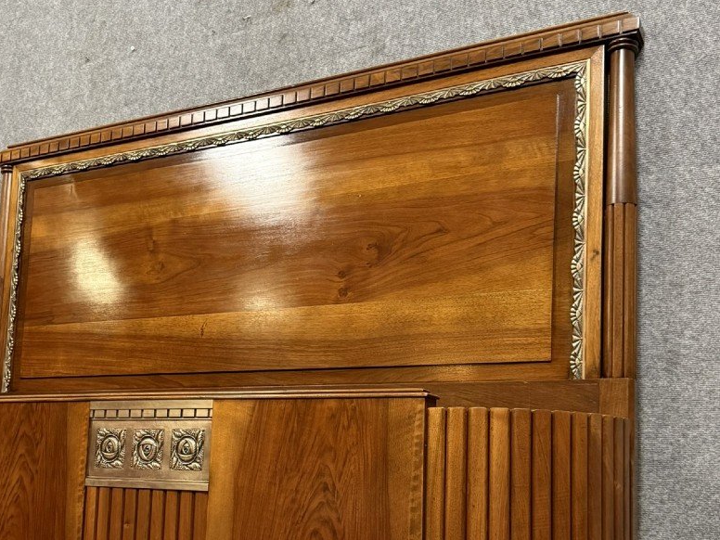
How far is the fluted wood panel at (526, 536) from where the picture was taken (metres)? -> About 1.88m
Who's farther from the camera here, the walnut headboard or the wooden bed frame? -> The walnut headboard
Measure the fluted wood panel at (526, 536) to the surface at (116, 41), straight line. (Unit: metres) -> About 1.56m
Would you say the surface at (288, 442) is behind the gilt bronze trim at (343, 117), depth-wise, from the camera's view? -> No
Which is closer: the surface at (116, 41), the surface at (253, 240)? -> The surface at (253, 240)
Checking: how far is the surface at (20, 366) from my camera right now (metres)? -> About 2.77m
